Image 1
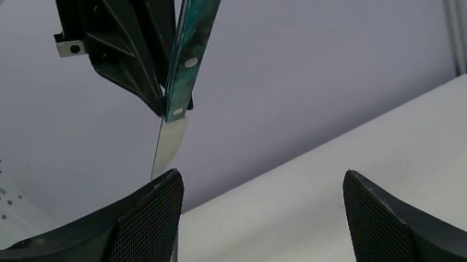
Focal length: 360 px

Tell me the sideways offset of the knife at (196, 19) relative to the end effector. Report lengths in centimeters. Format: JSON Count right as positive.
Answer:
{"right_cm": -2.6}
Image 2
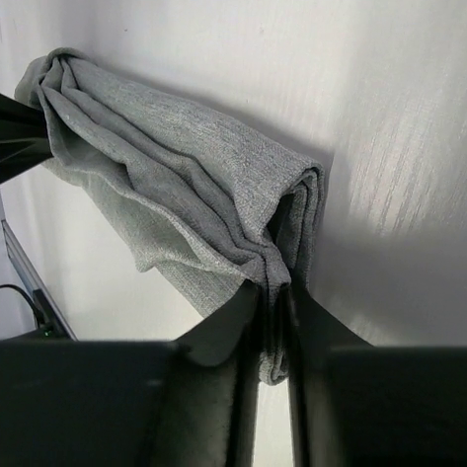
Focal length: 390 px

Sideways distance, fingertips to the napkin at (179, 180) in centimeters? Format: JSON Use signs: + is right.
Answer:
{"right_cm": -4.2}
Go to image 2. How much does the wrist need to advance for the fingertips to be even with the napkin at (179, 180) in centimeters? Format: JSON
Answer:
{"answer_cm": 4.5}
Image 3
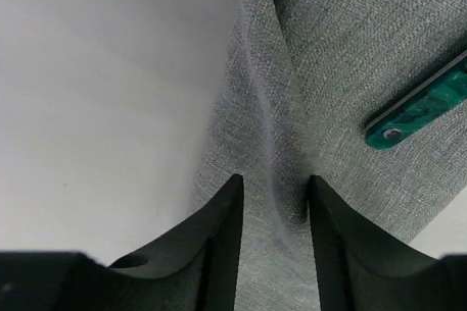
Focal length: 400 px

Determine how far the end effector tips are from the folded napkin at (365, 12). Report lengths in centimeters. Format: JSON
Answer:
{"answer_cm": 7.0}
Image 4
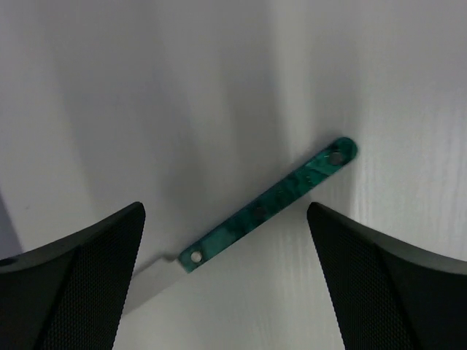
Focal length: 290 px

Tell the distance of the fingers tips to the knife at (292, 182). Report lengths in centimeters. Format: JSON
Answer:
{"answer_cm": 3.6}
